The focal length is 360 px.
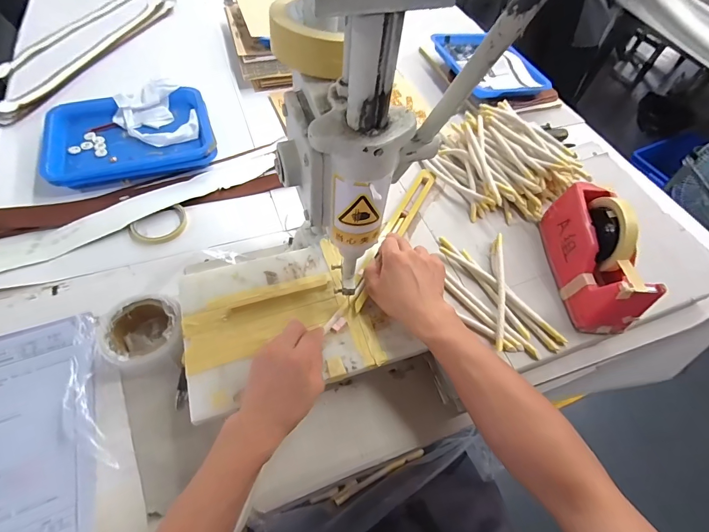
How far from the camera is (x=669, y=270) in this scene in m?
0.67

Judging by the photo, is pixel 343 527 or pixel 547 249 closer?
pixel 343 527

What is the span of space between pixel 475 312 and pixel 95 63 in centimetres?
100.2

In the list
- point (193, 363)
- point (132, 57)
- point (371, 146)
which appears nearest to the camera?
point (371, 146)

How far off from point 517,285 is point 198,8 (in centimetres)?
107.2

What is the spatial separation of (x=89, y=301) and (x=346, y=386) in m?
0.39

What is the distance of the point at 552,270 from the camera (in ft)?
1.81

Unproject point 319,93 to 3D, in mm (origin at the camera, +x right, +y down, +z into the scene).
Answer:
(-30, -149, 312)

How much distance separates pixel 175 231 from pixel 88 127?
29.6 centimetres

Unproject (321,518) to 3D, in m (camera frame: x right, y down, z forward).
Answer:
(-0.045, 0.350, 0.503)

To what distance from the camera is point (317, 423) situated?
464 mm

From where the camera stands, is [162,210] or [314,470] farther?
[162,210]

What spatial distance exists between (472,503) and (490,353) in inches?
13.99

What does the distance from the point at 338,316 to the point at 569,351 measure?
314 mm

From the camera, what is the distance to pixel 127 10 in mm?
958

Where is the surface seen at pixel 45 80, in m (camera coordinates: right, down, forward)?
(-0.656, -0.393, 0.769)

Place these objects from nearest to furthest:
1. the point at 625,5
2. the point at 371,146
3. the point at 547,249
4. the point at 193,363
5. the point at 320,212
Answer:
the point at 371,146 → the point at 320,212 → the point at 193,363 → the point at 547,249 → the point at 625,5

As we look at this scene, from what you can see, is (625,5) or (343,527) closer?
(343,527)

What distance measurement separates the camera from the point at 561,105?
2.924 feet

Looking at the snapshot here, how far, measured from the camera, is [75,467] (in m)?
0.41

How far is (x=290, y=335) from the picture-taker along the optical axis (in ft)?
1.33

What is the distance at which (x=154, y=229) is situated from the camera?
0.60 m

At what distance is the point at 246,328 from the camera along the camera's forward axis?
462 mm
